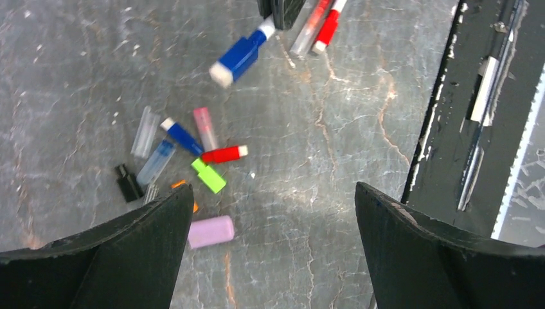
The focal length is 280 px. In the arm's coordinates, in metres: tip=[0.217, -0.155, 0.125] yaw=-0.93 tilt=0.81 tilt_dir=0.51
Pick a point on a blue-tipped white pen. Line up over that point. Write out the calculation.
Blue-tipped white pen: at (239, 58)
Spot straight below the gripper: (258, 164)
Gap right in the picture ≈ -0.016 m
Gap up in the picture ≈ 0.073 m
Picture right, in the arm's axes = (cos(yaw), sin(yaw)) = (cos(-0.93), sin(-0.93)) = (0.598, -0.802)
Picture up, in the arm's axes = (-sin(yaw), cos(yaw)) = (0.802, 0.598)
Move = gap right × picture right + gap up × picture up = -0.016 × (0.598, -0.802) + 0.073 × (0.802, 0.598) = (0.049, 0.056) m
New position = tip + move = (0.217, -0.155) + (0.049, 0.056) = (0.266, -0.099) m
Length of the move = √(0.049² + 0.056²) = 0.074 m
Lined up already (within 0.02 m)? 0.074 ≥ 0.02, so no
